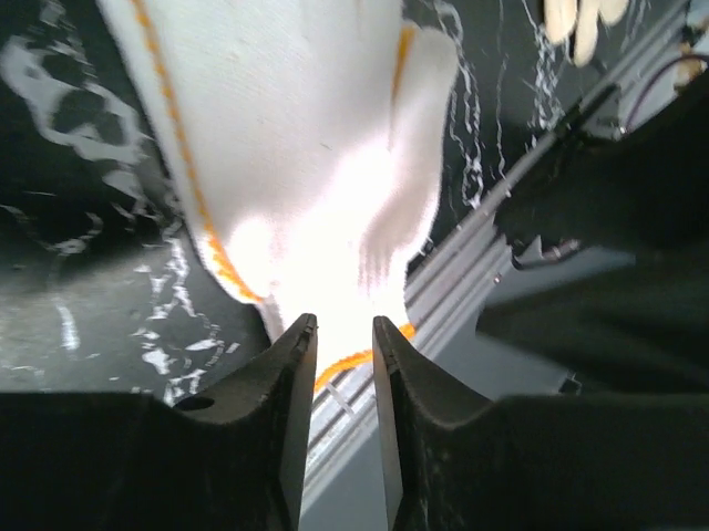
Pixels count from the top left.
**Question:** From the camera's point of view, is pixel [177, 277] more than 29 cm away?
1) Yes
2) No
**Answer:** 2)

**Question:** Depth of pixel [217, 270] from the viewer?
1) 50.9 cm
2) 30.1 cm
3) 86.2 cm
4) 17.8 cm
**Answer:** 4)

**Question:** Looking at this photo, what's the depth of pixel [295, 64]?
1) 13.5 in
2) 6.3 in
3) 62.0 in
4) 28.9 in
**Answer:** 2)

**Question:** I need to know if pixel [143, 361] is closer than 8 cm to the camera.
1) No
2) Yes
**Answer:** 1)

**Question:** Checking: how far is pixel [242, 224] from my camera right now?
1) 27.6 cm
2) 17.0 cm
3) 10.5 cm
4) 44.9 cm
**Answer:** 2)

